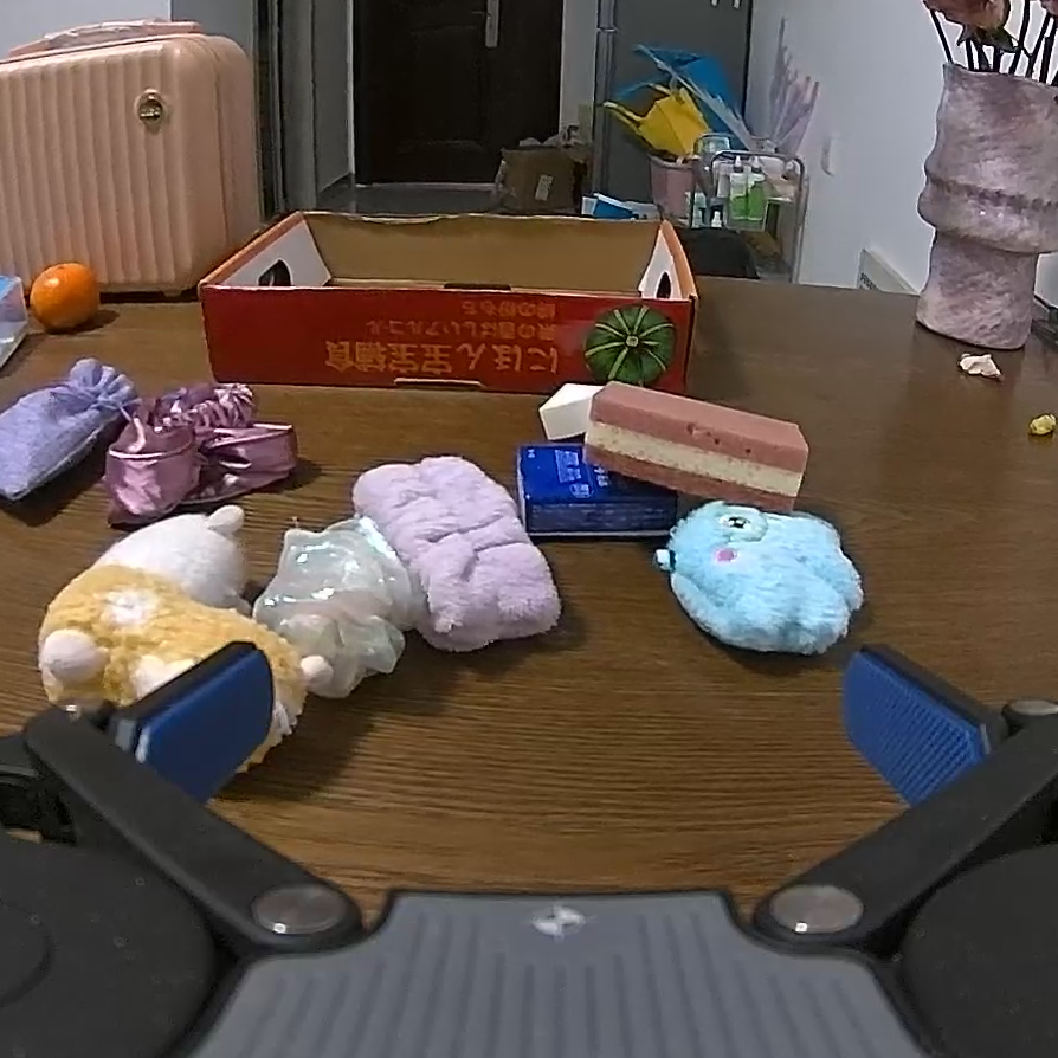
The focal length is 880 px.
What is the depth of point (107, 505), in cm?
44.0
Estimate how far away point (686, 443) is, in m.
0.391
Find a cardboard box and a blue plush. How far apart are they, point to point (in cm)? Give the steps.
Cardboard box: at (484, 302), depth ~ 55.4 cm
Blue plush: at (767, 580), depth ~ 34.9 cm
Gap in the image plane ~ 19.7 cm
Depth gap = 55.4 - 34.9 = 20.5 cm
Distance = sqrt(gap in the image plane**2 + depth gap**2) = sqrt(19.7**2 + 20.5**2) = 28.4 cm
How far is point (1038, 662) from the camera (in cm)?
35.5
